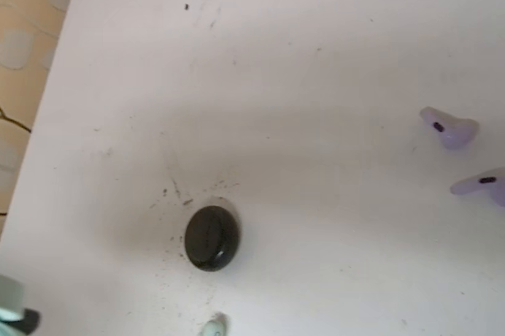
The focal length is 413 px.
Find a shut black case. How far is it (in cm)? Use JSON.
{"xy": [212, 239], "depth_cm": 31.9}
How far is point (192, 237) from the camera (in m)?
0.333
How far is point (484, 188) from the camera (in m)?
0.227
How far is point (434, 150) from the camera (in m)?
0.251
